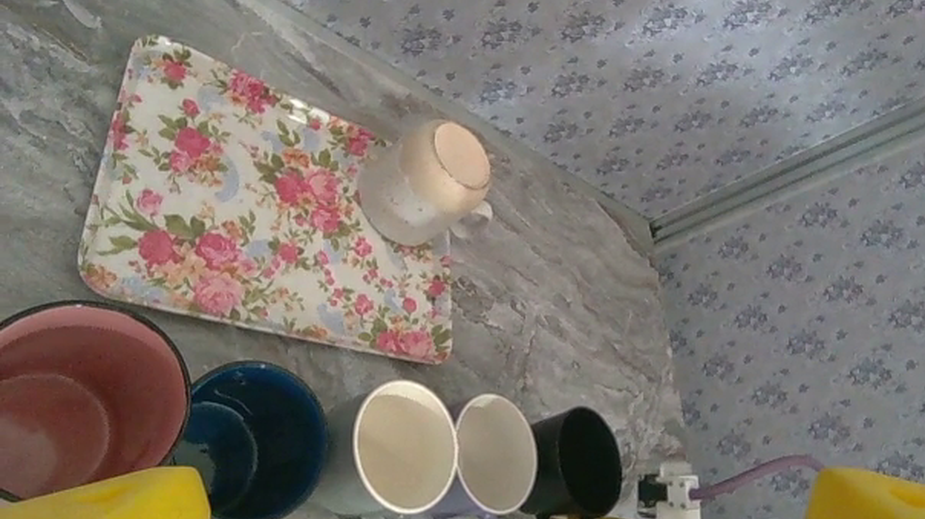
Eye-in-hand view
For a person standing where the camera is and facing the same way, which hand, left or right, is nearer to the tray located at x=225, y=218?
A. right
B. left
B
Which side edge, right or left, would the tray located at x=225, y=218 leave the frame through if it took the longest horizontal path out?
A. right
B. left
A
